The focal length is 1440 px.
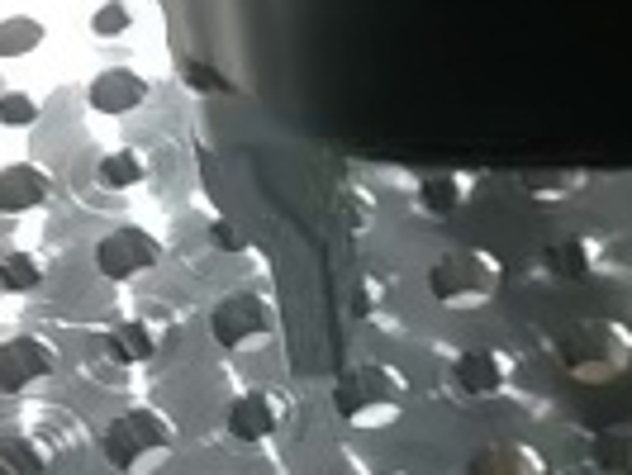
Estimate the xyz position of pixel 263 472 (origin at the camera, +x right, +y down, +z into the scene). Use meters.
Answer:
(-0.006, 0.027, 0.168)

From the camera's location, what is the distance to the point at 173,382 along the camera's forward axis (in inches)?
6.99

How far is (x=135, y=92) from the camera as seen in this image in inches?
8.12

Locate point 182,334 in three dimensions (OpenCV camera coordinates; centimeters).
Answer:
(-1.6, 1.2, 18.1)

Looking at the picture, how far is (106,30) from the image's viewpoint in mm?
213

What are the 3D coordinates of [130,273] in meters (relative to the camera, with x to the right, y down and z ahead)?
(-0.023, 0.005, 0.188)

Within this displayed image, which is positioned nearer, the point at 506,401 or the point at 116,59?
the point at 506,401

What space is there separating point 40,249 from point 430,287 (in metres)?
0.052

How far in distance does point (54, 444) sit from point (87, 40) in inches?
2.54

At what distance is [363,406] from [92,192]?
0.050 metres

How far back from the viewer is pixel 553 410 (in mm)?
165

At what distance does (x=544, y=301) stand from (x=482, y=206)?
0.016m

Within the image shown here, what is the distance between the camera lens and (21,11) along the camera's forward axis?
21.8cm

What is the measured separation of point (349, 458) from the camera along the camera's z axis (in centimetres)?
16.7

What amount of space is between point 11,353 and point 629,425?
0.077 metres

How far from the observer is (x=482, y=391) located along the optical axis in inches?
6.65

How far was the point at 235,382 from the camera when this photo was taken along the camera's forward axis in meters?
0.176

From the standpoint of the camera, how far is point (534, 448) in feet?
0.535
